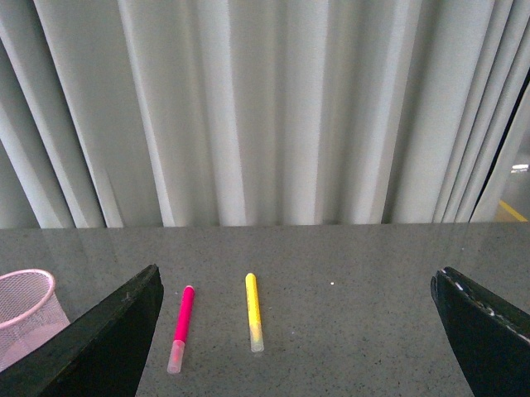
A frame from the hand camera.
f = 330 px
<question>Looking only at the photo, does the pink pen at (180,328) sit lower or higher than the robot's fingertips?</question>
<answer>Lower.</answer>
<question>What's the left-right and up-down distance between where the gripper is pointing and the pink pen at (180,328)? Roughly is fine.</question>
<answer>Left 5 inches, down 11 inches.</answer>
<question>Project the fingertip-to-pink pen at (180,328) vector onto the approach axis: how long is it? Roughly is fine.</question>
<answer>8 inches.</answer>
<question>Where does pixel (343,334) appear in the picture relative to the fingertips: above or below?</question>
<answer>Below.</answer>
